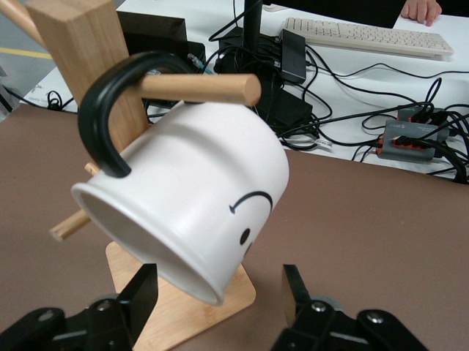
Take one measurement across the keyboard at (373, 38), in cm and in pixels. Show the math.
Actual size ≈ 43.4 cm
Edge pixels: (285, 28), (451, 47)
Size in pixels = √((451 − 285)² + (47 − 28)²) = 167 px
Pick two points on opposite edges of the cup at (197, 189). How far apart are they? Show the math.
Actual size ≈ 9.6 cm
Edge pixels: (79, 125), (262, 225)
Size in pixels = √((262 − 79)² + (225 − 125)²) = 209 px
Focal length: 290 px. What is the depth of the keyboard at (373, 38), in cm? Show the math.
Depth = focal length × actual size ÷ size in pixels = 290 × 43.4 ÷ 167 = 75.4 cm
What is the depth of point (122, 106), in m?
0.149
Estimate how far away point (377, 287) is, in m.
0.383
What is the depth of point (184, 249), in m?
0.111
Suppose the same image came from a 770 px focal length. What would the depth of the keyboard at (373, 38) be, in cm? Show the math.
Depth = focal length × actual size ÷ size in pixels = 770 × 43.4 ÷ 167 = 200.1 cm
